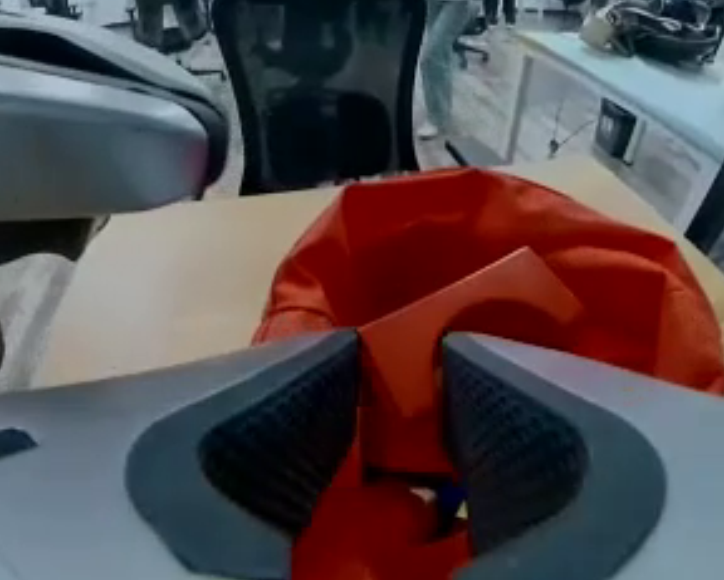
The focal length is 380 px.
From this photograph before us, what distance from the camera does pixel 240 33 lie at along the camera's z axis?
2.342 ft

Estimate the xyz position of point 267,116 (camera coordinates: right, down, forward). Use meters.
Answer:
(-0.247, -0.418, 0.870)

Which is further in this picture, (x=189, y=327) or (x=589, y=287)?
(x=189, y=327)

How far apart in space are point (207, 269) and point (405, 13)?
0.73m

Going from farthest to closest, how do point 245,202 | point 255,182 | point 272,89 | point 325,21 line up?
point 255,182 → point 272,89 → point 325,21 → point 245,202

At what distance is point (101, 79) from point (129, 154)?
21 millimetres

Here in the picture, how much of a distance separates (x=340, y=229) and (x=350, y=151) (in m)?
0.85

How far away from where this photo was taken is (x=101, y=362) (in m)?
0.37

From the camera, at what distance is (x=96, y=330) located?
0.39m

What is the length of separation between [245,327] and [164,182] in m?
0.33

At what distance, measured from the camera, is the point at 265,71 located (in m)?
0.79

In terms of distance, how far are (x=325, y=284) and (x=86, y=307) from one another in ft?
1.25

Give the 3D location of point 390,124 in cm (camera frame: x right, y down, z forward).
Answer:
(7.2, -42.9, 92.3)

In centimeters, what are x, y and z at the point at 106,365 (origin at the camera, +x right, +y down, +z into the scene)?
(-25.2, 8.9, 36.6)

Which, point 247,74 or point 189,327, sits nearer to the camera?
point 189,327

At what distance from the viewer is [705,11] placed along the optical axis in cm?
75.6

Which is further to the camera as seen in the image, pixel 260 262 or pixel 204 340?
pixel 260 262

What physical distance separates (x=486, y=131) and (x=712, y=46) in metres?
1.46

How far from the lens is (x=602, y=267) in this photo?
12.9 centimetres

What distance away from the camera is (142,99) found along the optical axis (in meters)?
0.07

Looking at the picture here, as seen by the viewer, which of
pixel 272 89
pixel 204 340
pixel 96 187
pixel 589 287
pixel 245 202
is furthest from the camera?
pixel 272 89

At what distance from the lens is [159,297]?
418 mm

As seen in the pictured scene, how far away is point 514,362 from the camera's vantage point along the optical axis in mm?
84
